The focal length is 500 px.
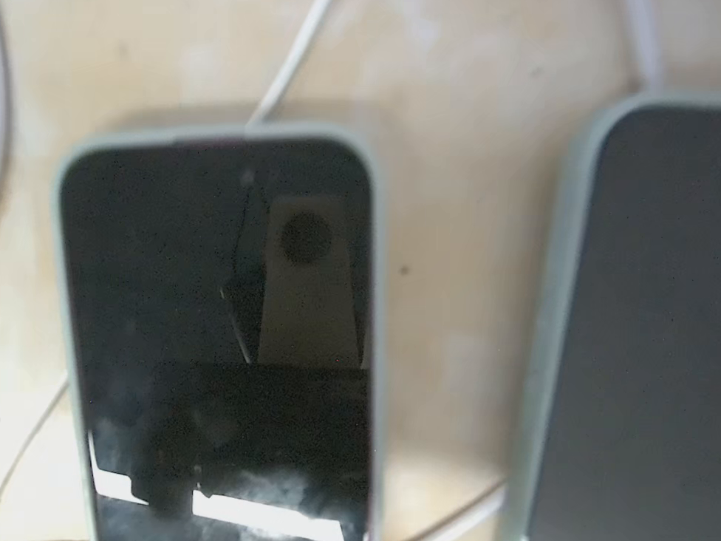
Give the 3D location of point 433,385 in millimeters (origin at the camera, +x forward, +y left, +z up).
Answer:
(127, -17, -28)

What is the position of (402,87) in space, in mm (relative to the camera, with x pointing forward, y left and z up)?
(120, -8, 37)

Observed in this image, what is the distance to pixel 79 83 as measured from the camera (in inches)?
4.39

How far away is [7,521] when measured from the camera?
0.119m

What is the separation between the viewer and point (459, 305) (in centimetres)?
12.6

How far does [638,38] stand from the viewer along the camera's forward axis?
4.92 inches

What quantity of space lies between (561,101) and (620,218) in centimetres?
2.7

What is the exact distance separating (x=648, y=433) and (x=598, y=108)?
70mm

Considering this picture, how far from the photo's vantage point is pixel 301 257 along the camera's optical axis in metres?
0.110

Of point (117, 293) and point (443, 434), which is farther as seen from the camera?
point (443, 434)

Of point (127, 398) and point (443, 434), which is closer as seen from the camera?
point (127, 398)

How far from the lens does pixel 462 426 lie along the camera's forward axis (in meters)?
0.129

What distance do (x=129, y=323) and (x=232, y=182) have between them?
0.038 metres

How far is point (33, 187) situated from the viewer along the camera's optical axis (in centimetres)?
11.2

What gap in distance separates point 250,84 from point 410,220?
4.7 cm

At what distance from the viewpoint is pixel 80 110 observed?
112mm

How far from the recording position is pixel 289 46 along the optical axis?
4.56 inches

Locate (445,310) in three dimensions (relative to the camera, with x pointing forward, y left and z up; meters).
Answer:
(0.126, -0.020, -0.010)

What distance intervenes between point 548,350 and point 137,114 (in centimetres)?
10.7

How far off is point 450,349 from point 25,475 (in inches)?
4.66
